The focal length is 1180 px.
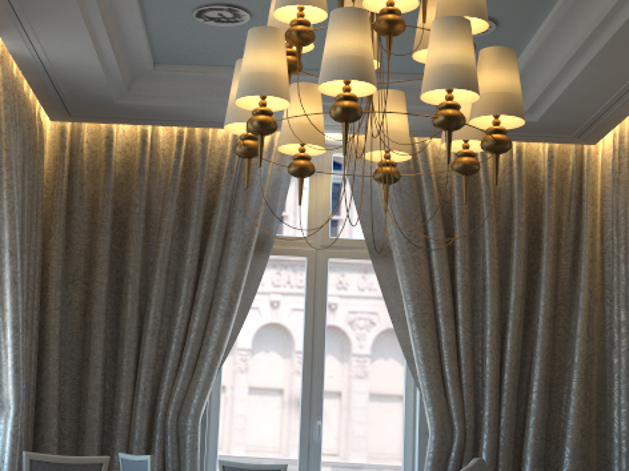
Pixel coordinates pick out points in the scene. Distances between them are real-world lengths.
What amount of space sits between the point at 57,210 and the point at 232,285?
1731mm

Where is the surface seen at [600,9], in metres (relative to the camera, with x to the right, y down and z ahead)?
(1.88, -1.50, 8.07)

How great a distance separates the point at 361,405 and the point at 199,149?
7.44m

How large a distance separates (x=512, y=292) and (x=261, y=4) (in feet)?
12.2

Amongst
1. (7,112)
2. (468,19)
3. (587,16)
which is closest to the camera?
(468,19)

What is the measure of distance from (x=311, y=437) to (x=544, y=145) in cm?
341

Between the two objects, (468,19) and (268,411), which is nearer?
(468,19)

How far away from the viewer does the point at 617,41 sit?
326 inches

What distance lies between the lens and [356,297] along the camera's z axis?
17.5 meters

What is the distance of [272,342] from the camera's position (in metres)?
17.3

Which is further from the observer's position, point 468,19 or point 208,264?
point 208,264

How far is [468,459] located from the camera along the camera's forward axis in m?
10.3

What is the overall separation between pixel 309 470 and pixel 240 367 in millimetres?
6610

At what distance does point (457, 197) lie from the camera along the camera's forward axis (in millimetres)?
10795

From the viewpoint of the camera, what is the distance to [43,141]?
1043 centimetres

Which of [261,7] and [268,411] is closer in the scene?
[261,7]

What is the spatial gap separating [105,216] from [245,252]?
1.31 metres

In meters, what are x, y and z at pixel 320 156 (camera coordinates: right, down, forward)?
(0.05, -0.75, 11.25)

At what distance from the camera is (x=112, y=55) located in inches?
354

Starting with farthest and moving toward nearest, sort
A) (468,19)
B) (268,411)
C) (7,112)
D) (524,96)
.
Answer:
(268,411), (524,96), (7,112), (468,19)

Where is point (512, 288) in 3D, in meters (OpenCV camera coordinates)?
(1.72, 0.46, 10.64)

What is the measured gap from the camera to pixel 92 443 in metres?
10.1

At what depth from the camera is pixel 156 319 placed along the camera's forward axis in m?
10.4
